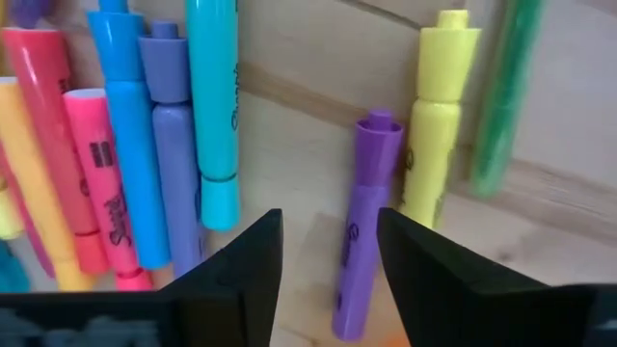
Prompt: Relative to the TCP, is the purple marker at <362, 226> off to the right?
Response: Yes.

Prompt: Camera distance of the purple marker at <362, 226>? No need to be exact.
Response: 14 cm.

